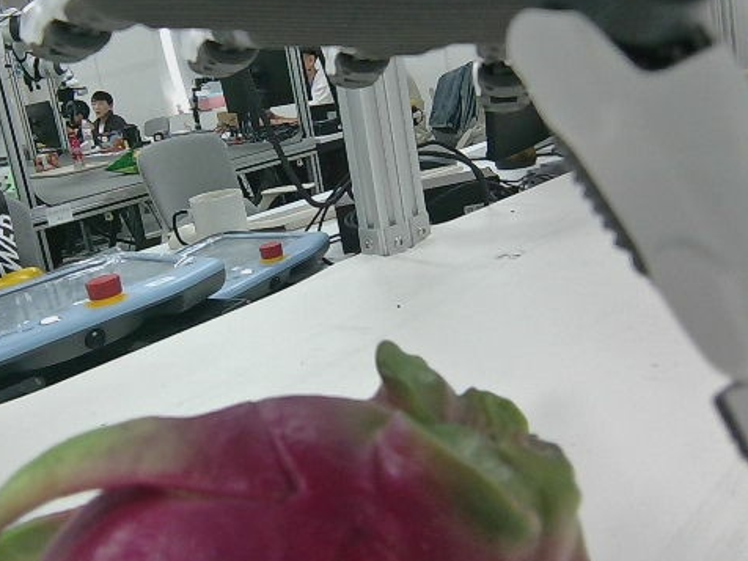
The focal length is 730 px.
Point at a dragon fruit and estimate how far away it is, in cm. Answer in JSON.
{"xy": [415, 491], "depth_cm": 12.6}
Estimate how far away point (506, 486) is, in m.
0.129
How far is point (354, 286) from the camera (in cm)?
57.8
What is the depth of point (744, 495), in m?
0.254
